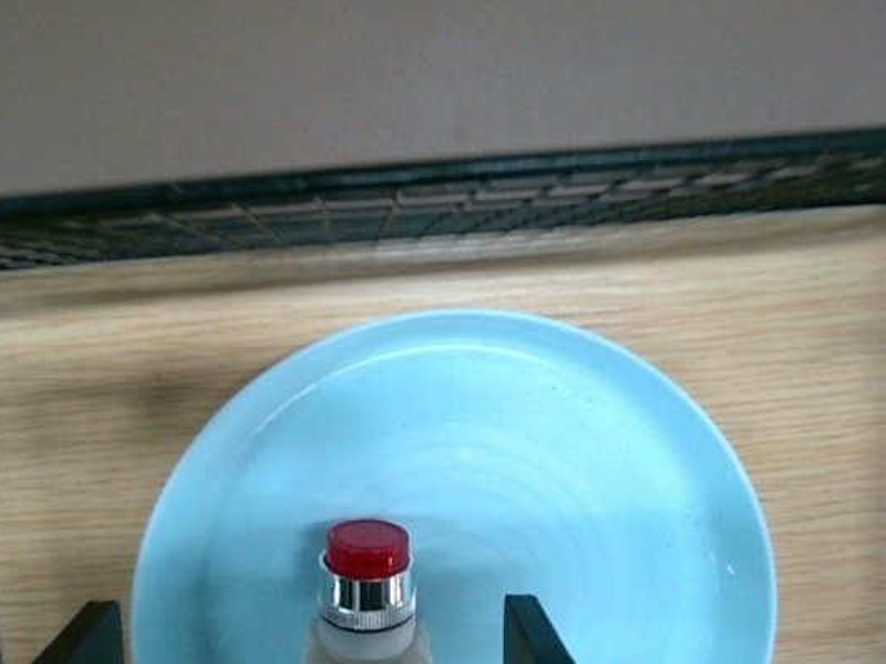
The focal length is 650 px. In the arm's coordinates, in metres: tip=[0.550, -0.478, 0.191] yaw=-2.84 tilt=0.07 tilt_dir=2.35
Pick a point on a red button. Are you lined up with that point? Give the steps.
Red button: pixel (367, 628)
Spot straight below the gripper: (319, 572)
Error right in the picture ≈ 0.013 m
Error up in the picture ≈ -0.012 m
Picture right, in the arm's axes = (cos(yaw), sin(yaw)) = (cos(-2.84), sin(-2.84)) = (-0.955, -0.297)
Picture up, in the arm's axes = (-sin(yaw), cos(yaw)) = (0.297, -0.955)
Move = error right · picture right + error up · picture up = 0.013 · (-0.955, -0.297) + (-0.012) · (0.297, -0.955) = (-0.016, 0.008) m
New position = tip + move = (0.550, -0.478) + (-0.016, 0.008) = (0.534, -0.470) m
Distance to move = √((-0.016)² + 0.008²) = 0.018 m
Lined up (within 0.02 m)? 0.018 < 0.02, so yes
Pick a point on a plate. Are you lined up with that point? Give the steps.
Plate: pixel (569, 461)
Spot straight below the gripper: (319, 572)
Error right in the picture ≈ 0.081 m
Error up in the picture ≈ 0.023 m
Picture right, in the arm's axes = (cos(yaw), sin(yaw)) = (cos(-2.84), sin(-2.84)) = (-0.955, -0.297)
Picture up, in the arm's axes = (-sin(yaw), cos(yaw)) = (0.297, -0.955)
Move = error right · picture right + error up · picture up = 0.081 · (-0.955, -0.297) + 0.023 · (0.297, -0.955) = (-0.071, -0.046) m
New position = tip + move = (0.550, -0.478) + (-0.071, -0.046) = (0.479, -0.524) m
Distance to move = √((-0.071)² + (-0.046)²) = 0.085 m
Lined up (within 0.02 m)? 0.085 ≥ 0.02, so no
